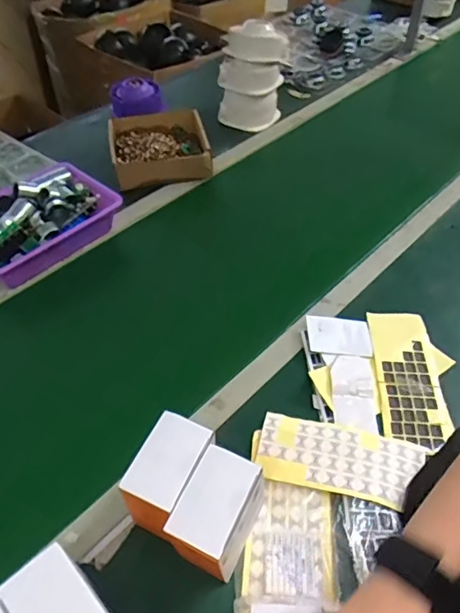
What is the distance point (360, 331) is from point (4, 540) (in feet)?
3.018

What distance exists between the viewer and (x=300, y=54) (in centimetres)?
139.4

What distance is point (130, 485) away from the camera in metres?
0.502

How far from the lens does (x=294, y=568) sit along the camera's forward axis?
544mm

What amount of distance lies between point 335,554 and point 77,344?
0.827 metres

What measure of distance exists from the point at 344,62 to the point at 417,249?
777mm

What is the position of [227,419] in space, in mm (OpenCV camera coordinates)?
(-3, 160, 690)

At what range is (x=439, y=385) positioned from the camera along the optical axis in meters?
0.699

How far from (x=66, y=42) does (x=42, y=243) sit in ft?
4.534

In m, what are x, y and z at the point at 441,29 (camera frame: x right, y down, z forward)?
(0.697, -0.915, 1.616)

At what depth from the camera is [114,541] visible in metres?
0.574

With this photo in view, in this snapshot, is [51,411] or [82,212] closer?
[82,212]

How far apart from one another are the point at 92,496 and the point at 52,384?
11.79 inches

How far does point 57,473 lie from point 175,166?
77.3cm

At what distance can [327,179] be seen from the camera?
4.571 ft

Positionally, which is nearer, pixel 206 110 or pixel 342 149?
pixel 342 149

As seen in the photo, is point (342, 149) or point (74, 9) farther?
point (74, 9)

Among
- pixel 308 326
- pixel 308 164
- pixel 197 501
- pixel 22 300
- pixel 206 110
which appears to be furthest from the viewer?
pixel 206 110

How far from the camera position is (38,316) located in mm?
1135

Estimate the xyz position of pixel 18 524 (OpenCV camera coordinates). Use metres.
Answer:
(-0.482, 0.497, 1.117)

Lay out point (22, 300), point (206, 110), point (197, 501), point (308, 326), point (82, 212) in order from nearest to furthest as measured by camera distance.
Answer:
point (197, 501)
point (308, 326)
point (82, 212)
point (22, 300)
point (206, 110)

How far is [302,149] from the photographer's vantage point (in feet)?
4.337

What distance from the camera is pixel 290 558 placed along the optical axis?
1.807 ft
